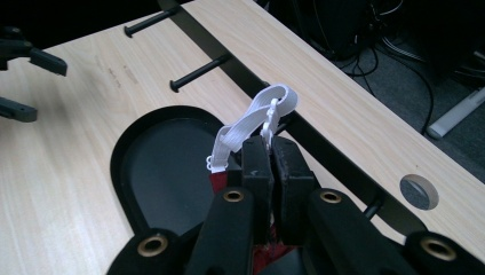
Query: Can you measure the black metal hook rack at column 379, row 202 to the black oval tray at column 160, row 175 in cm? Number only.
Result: 26.4
